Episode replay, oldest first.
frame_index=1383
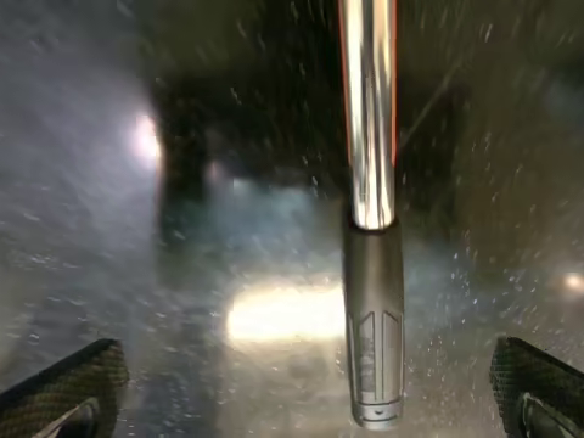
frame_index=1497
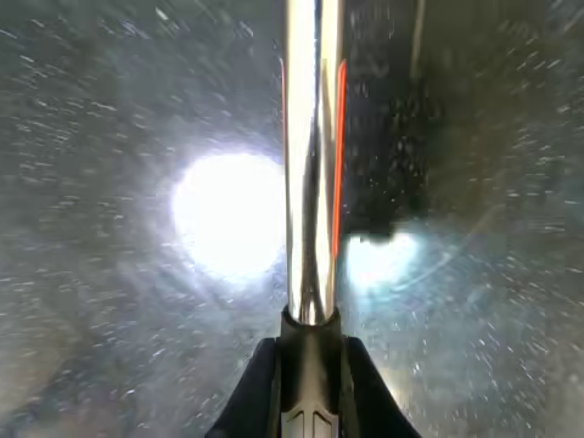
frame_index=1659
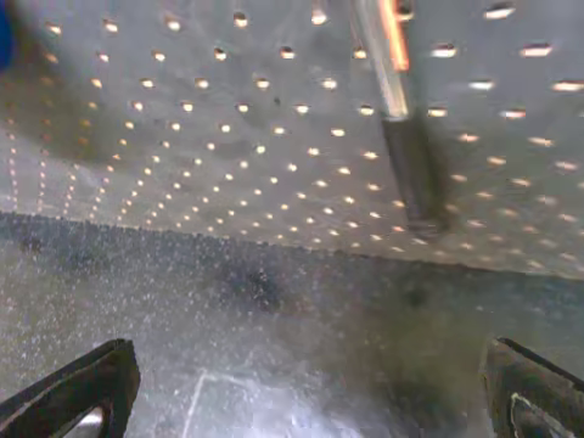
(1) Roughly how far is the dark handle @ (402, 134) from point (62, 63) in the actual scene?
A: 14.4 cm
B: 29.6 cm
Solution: A
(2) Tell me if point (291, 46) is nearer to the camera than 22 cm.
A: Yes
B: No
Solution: A
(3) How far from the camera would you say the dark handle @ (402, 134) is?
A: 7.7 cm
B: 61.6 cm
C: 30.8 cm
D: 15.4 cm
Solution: D
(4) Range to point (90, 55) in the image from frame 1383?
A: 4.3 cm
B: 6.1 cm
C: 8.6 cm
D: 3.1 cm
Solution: C
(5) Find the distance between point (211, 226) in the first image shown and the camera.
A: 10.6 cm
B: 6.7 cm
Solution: A
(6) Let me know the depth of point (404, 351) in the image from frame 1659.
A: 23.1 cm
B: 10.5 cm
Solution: A
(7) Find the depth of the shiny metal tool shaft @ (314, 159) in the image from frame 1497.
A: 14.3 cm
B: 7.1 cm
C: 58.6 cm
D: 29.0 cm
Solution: B
